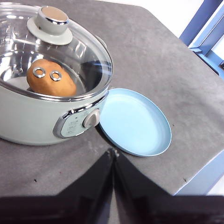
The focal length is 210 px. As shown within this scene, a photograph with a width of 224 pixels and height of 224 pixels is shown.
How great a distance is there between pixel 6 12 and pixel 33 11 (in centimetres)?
5.0

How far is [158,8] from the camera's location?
50.69 inches

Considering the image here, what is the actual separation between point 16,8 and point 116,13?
64.7 cm

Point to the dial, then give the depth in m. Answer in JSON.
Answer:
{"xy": [91, 119], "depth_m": 0.359}

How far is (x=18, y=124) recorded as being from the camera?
314 millimetres

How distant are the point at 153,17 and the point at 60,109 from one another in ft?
3.233

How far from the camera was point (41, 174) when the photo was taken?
35.5cm

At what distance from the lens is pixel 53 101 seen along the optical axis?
11.34 inches

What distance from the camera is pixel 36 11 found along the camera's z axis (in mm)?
409

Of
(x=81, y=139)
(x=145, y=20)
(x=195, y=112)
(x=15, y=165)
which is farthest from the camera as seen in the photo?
(x=145, y=20)

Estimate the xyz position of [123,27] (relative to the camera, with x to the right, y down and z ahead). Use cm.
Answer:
(4.5, -34.8, 87.7)

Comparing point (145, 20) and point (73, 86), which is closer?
point (73, 86)

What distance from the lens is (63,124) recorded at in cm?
32.4

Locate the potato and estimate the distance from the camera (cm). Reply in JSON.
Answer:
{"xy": [50, 78], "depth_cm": 35.6}

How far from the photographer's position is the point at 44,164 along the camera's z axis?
368 mm

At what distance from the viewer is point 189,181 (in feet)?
1.559

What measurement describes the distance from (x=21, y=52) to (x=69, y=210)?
0.423m

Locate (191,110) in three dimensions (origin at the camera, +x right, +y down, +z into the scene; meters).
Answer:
(0.251, -0.005, 0.673)

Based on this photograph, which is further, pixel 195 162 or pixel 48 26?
pixel 195 162
